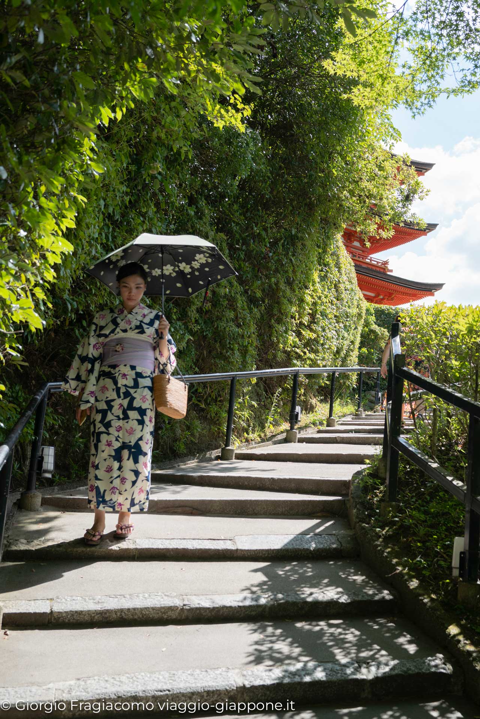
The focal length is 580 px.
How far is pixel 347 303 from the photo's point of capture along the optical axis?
37.2 ft

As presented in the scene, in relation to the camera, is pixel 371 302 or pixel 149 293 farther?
pixel 371 302

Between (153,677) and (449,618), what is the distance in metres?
1.34

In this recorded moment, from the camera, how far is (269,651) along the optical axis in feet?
8.07

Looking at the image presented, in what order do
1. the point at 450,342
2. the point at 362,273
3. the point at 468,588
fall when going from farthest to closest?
the point at 362,273, the point at 450,342, the point at 468,588

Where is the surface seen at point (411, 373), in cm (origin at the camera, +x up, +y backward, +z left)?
(-8, -353, -104)

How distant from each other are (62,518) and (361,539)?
1935 mm

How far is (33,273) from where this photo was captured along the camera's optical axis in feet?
7.12

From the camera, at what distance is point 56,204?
80.9 inches

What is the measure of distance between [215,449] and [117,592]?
12.3 ft

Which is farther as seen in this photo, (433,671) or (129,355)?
(129,355)

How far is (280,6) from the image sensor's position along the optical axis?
1948 millimetres

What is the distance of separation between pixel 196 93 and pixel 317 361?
20.5ft

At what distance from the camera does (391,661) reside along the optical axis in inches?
95.8

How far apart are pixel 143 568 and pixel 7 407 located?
120cm

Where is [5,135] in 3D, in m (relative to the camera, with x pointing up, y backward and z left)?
(0.65, -1.67, 0.68)

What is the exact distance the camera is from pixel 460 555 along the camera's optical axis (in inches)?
107

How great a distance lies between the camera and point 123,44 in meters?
1.94

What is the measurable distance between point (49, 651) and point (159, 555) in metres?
1.03

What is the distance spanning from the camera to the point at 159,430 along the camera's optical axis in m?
5.94

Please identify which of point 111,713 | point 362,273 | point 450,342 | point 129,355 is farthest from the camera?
point 362,273

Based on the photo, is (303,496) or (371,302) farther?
(371,302)

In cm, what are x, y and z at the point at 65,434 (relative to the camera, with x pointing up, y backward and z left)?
(-64, -493, 149)
